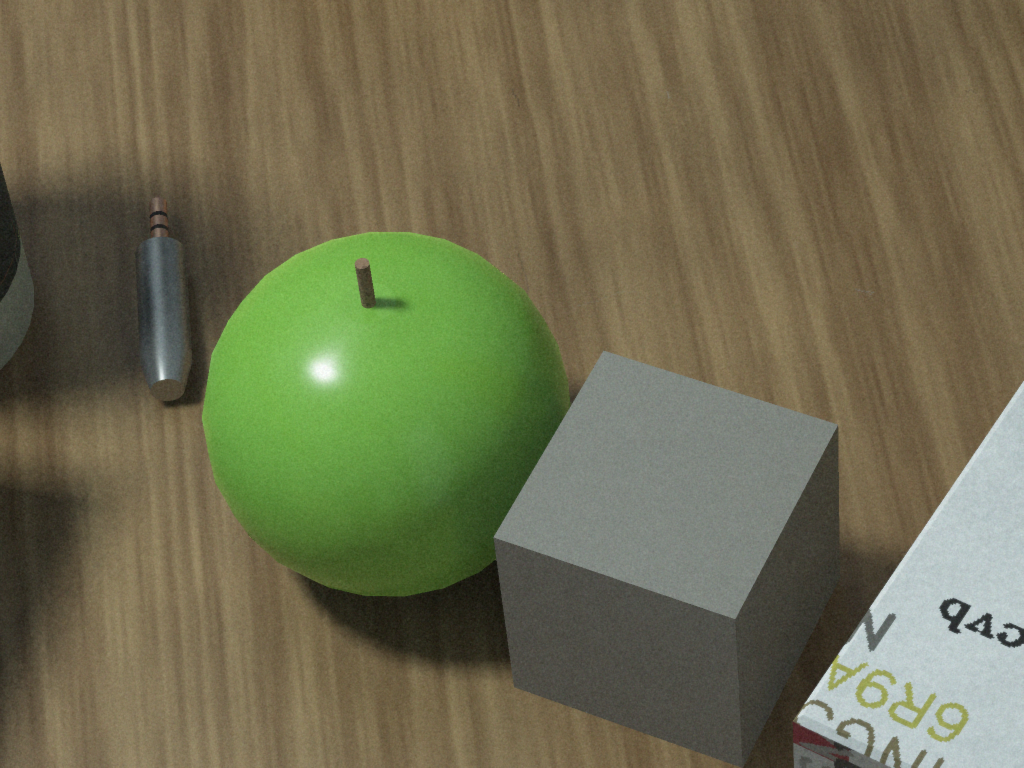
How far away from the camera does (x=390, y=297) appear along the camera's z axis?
600 millimetres

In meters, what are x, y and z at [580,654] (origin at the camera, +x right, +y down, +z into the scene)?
(0.012, 0.046, 0.601)

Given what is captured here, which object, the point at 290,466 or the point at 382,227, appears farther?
the point at 382,227

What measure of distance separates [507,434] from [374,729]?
59 millimetres

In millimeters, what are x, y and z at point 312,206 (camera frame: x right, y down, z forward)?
(-39, -35, 696)

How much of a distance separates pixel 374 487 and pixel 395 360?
2.2 cm

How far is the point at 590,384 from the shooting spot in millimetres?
605

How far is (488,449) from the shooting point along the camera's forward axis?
0.596 metres

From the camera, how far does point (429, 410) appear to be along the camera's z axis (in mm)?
591

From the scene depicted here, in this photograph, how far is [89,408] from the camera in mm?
667

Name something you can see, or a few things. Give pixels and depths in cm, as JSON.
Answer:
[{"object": "block", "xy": [671, 556], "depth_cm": 58.0}]

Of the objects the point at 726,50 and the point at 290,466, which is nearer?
the point at 290,466

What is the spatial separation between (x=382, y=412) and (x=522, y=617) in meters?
0.043

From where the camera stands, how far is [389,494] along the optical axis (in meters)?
0.593

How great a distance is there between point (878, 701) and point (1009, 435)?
3.8 centimetres

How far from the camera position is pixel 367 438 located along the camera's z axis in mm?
591

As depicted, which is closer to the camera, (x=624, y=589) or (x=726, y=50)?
(x=624, y=589)

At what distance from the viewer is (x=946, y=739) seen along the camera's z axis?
0.365 metres
